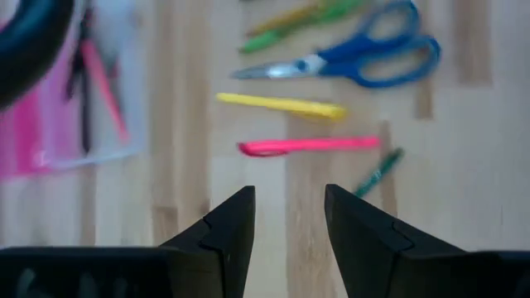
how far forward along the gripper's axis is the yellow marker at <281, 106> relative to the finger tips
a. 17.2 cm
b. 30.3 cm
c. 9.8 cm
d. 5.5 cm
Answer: a
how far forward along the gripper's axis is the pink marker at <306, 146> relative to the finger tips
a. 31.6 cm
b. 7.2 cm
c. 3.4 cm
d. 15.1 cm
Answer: d
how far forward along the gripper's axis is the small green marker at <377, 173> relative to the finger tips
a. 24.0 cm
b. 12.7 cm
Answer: b
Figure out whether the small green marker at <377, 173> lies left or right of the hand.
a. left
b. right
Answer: b
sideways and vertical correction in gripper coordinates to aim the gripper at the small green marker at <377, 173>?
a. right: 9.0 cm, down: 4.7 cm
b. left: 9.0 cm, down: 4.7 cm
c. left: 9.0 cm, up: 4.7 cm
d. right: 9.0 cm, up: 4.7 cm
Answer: a
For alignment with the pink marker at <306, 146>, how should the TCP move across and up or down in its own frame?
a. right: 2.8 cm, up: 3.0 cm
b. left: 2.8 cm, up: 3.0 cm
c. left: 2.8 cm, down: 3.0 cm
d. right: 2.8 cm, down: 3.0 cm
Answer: d
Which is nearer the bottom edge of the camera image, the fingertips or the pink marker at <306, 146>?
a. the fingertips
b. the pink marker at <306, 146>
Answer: a
